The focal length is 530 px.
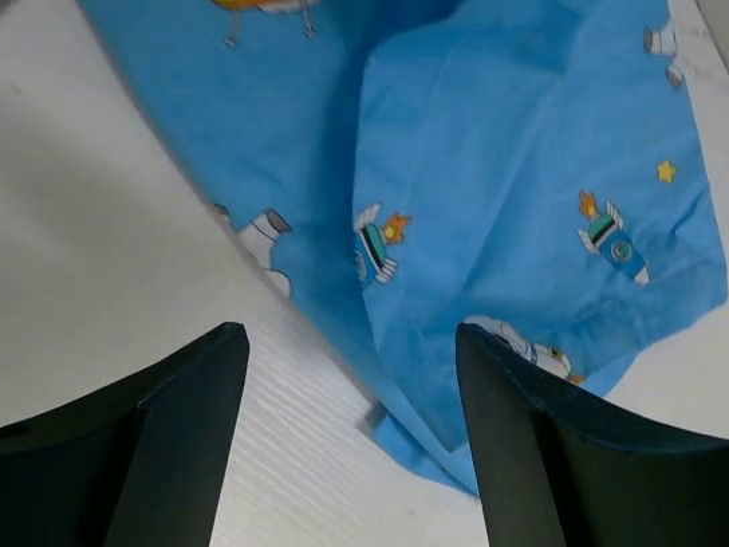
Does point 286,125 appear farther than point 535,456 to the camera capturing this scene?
Yes

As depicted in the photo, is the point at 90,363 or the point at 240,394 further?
the point at 90,363

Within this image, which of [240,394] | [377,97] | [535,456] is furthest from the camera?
[377,97]

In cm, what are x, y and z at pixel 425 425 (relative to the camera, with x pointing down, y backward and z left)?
(6.4, -21.9, -2.6)

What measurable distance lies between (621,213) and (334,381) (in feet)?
0.540

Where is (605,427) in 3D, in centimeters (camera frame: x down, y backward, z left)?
(2.2, -7.3, -3.4)

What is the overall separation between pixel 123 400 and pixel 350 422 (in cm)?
14.5

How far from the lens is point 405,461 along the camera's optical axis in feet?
0.775

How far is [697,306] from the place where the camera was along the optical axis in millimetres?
263

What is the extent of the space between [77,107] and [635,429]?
0.572 feet

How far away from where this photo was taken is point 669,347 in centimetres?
30.3

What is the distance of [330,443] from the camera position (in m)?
0.221

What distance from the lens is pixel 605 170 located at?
0.254 meters

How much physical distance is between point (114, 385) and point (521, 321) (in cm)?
18.5

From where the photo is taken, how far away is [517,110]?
19.9cm

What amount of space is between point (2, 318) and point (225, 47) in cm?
11.3

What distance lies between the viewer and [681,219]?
270 mm

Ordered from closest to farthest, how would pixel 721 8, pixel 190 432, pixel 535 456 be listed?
pixel 535 456 < pixel 190 432 < pixel 721 8

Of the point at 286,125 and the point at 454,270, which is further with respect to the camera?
the point at 454,270

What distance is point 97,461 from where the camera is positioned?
0.229 feet

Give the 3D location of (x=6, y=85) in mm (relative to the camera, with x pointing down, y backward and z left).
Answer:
(-56, -156, 107)

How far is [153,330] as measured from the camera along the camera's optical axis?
0.605 feet

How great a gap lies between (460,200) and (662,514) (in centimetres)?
16.3
